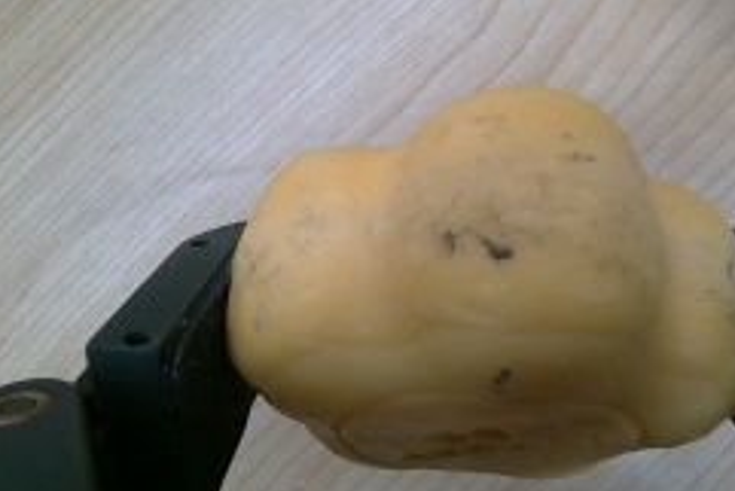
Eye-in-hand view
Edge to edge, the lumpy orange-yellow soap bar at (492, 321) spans 2.5 inches.
